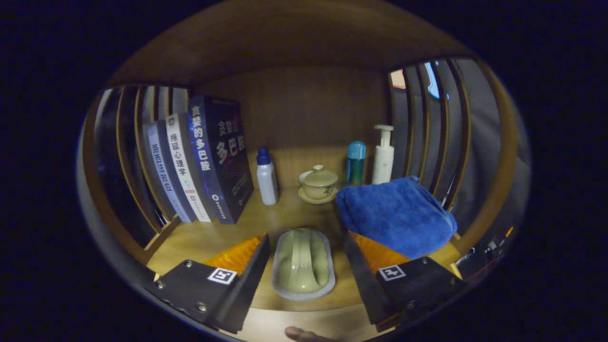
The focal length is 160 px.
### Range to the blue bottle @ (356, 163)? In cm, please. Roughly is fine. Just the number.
30

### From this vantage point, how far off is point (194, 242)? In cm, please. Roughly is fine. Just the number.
20

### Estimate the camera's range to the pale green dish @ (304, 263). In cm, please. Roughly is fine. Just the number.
14

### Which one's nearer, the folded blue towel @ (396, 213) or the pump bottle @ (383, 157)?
folded blue towel

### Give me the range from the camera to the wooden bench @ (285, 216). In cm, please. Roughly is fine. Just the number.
29

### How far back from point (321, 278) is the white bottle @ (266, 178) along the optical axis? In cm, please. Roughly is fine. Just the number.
17

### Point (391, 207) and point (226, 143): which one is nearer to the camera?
point (391, 207)

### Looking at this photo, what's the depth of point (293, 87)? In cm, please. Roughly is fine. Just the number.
30

